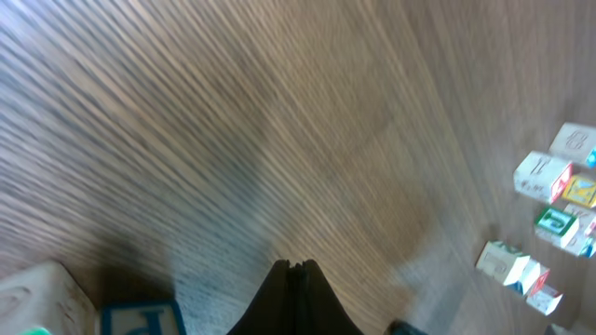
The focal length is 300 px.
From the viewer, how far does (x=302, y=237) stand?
16.0cm

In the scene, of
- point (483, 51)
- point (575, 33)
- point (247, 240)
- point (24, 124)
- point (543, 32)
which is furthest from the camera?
point (575, 33)

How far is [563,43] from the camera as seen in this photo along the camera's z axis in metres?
0.23

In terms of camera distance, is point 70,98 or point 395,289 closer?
point 70,98

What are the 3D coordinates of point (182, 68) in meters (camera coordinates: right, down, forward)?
(-0.039, -0.034, 0.102)

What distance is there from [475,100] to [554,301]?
1.415 ft

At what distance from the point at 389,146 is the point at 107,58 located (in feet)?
0.45

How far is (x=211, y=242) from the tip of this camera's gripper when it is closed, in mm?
52

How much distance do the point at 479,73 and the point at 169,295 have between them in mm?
214

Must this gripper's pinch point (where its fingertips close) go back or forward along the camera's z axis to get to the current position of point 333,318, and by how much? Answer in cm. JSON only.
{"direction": "back", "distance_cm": 3.6}

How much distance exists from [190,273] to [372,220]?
10.8 centimetres

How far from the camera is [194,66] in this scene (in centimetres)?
10.3

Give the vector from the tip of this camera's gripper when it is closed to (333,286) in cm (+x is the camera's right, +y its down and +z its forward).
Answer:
(2.3, 4.0, 9.5)

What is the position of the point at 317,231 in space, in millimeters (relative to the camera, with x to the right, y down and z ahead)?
(10, 34, 164)

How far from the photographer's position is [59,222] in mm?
99

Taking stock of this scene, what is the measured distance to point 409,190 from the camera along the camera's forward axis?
195mm

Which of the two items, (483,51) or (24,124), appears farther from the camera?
(483,51)

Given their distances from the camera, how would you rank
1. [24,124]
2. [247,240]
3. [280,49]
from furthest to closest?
[247,240] → [280,49] → [24,124]

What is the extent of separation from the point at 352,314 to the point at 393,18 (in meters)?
0.19

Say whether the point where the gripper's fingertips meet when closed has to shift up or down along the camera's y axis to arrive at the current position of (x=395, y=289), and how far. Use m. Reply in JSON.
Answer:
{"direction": "down", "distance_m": 0.061}

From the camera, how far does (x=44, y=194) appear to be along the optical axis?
94 millimetres

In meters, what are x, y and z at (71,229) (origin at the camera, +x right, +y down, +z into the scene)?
(-0.077, 0.021, 0.101)

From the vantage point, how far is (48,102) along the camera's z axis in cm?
8.7

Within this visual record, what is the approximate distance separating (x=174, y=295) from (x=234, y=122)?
0.265ft

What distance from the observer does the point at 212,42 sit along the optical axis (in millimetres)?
104

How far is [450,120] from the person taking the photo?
191 mm

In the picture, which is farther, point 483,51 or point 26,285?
point 483,51
